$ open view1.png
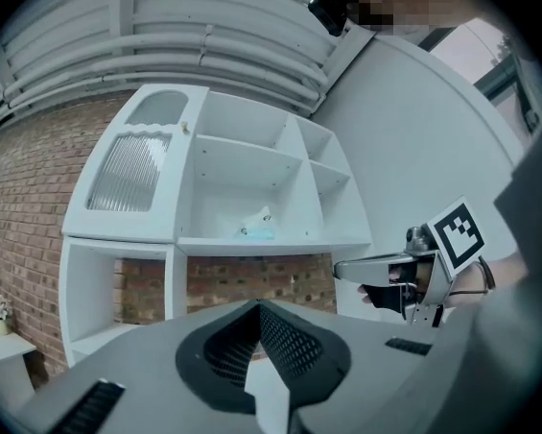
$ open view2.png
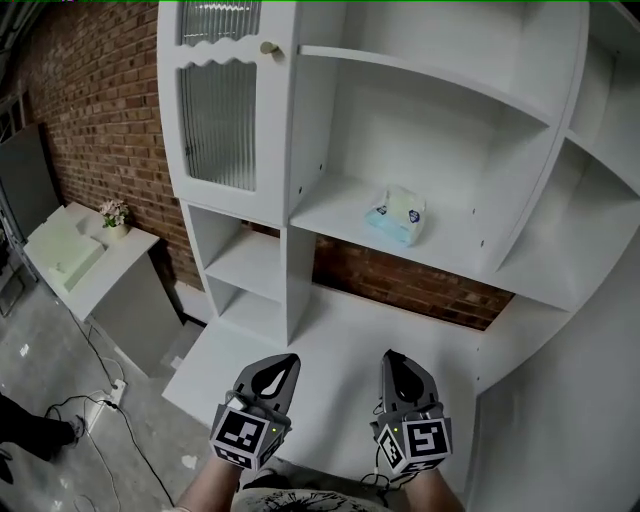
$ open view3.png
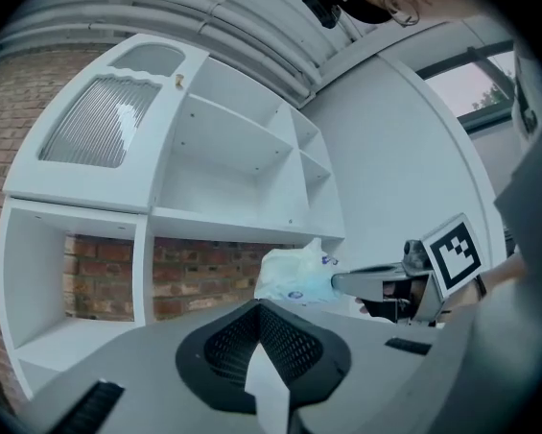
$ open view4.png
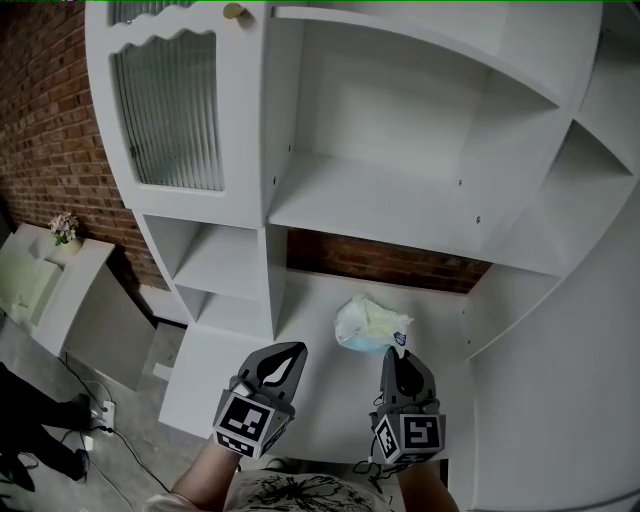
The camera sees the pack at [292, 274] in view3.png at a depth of 8 in.
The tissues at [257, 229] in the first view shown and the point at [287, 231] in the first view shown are 9 in apart.
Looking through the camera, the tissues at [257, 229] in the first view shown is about 15 in away.
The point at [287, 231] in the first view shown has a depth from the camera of 23 in.
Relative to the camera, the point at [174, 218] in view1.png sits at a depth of 10 in.
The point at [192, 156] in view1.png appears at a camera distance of 16 in.
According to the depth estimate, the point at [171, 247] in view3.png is 17 in from the camera.
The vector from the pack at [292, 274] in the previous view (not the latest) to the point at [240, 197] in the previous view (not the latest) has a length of 18 in.
